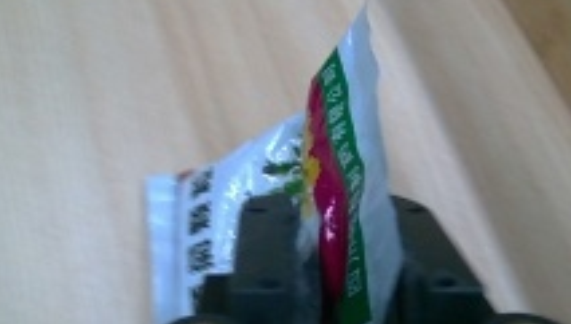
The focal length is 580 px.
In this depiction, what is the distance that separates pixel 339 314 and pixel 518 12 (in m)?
0.125

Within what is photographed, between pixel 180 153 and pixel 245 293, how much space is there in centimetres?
8.8

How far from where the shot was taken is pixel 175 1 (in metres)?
0.179

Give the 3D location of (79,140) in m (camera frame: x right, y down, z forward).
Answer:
(-0.055, -0.006, 0.155)

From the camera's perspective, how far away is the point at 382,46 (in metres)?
0.171

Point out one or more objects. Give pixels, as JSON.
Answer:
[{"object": "packet", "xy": [336, 215]}]

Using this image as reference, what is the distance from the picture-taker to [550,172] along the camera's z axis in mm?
151

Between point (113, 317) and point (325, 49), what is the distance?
3.68 inches

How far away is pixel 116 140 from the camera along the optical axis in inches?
6.11

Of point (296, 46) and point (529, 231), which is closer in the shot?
point (529, 231)

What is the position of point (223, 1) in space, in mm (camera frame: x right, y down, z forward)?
(-19, -48, 179)

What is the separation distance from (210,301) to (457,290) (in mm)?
33

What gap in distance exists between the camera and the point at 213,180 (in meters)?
0.124

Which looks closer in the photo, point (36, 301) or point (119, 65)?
point (36, 301)

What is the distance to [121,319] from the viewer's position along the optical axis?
132 mm

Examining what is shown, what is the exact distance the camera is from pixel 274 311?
0.231 ft

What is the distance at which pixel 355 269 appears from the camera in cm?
8.5
